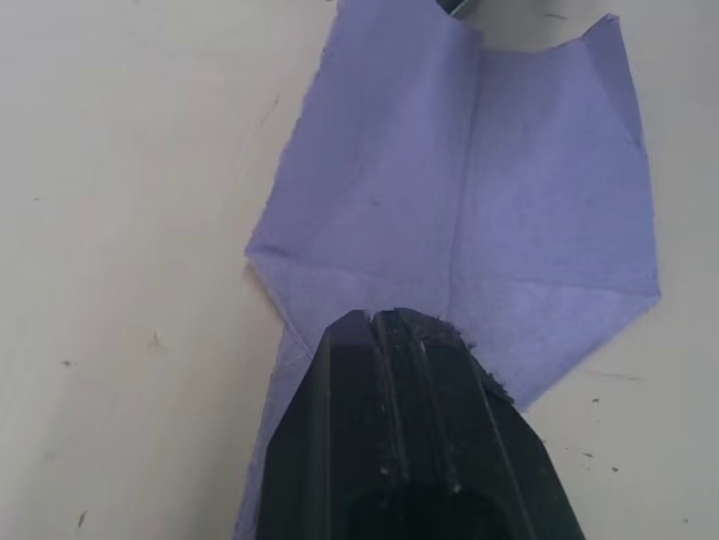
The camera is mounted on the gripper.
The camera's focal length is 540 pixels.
Say the depth of point (15, 411). Give it in cm. Roughly is fine. Return JSON.
=> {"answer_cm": 11}
Determine the additional camera distance of point (635, 198) over point (451, 432). Give it in cm. Roughly is fine. Return JSON.
=> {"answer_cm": 6}
Estimate the true distance between point (15, 411) and point (635, 198). Give it in cm. Roughly is fine. Return JSON.
=> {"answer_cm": 14}
Distance of point (159, 219) relative to point (388, 381)? Give it in cm. Roughly is fine. Return JSON.
=> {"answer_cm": 8}
